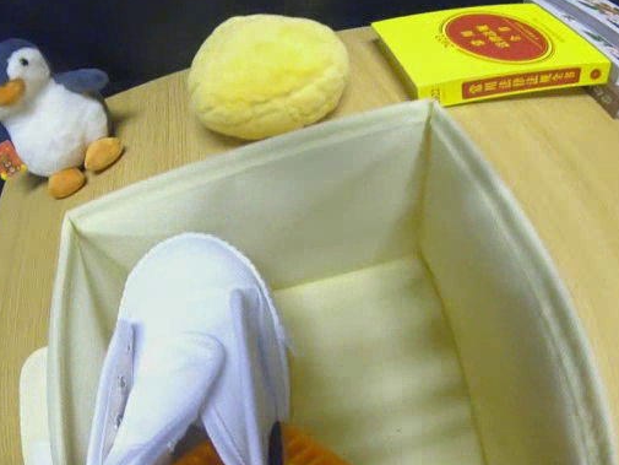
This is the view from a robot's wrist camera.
In this picture, how far from the camera is the open storage box at pixel (516, 322)?
150 millimeters

Pick the nearer of point (521, 169) and point (195, 182).
point (195, 182)

Camera-wise, point (536, 324) or point (575, 225), which is closer?
point (536, 324)

camera to point (423, 459) distance pls
223 millimeters

For point (365, 336) and point (463, 257), which is farther from the camera?
point (365, 336)

